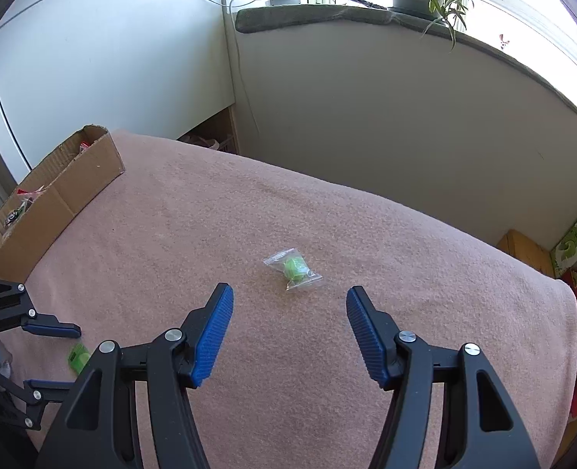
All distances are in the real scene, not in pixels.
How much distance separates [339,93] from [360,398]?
58.8cm

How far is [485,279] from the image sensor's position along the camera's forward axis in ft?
0.463

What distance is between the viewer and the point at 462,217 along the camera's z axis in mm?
539

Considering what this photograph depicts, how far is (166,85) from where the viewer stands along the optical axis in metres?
0.444

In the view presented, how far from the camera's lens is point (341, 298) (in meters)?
0.148

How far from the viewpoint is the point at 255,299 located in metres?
0.153

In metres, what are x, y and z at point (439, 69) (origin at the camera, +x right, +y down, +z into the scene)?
(0.321, -0.344, 0.331)

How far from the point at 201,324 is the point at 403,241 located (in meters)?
0.154

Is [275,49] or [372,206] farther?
[275,49]

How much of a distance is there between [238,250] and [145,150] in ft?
0.792

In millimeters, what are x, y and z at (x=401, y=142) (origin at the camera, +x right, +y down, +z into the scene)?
(277, -223, 503)

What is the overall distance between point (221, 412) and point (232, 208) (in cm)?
16.0

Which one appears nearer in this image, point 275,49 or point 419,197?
point 275,49

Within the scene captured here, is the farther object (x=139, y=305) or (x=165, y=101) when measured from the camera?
(x=165, y=101)

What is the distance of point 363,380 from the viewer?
11.4 centimetres

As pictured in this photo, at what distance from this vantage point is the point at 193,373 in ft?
0.206

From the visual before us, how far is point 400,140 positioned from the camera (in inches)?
19.74
